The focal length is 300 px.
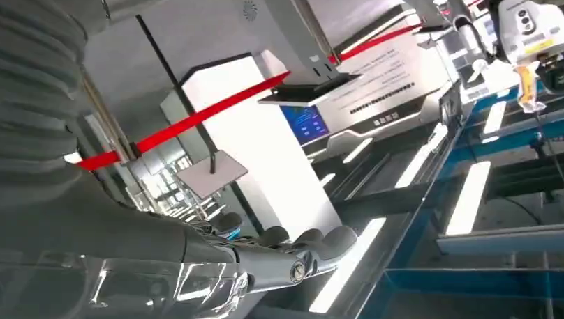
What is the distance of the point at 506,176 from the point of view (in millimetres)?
3043

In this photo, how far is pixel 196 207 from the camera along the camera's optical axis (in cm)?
373.5

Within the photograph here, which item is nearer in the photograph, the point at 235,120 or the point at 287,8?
the point at 287,8

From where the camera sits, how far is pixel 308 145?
6163 mm

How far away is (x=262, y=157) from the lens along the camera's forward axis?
3521mm

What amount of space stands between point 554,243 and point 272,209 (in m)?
2.423

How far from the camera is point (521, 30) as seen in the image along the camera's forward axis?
1560 mm

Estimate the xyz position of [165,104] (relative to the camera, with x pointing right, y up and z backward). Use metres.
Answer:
(-1.516, 0.719, -3.887)

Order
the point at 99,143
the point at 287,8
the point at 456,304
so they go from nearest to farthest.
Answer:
the point at 287,8, the point at 456,304, the point at 99,143

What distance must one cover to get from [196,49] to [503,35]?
2517 mm

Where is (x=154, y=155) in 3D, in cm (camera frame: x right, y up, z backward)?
(-154.0, 4.6, -362.2)

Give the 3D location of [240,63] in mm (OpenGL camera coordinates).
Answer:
(-547, 1262, -3960)

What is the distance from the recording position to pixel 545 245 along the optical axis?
6.518ft

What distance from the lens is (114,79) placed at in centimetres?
262.9

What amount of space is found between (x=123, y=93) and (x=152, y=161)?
0.898m

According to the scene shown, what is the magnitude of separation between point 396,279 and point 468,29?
1.884 meters

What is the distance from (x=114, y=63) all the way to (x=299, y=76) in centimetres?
173.1

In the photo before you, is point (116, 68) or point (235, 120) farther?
point (235, 120)

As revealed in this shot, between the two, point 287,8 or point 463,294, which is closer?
point 287,8

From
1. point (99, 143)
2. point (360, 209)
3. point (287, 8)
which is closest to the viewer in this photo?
point (287, 8)

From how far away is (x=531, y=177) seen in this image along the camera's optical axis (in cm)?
287.1

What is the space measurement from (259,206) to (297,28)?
2.539 m

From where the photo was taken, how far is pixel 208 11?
2.402 metres
